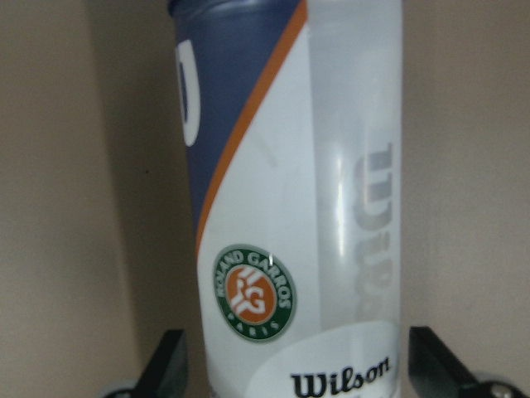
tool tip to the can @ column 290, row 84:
10.7 cm
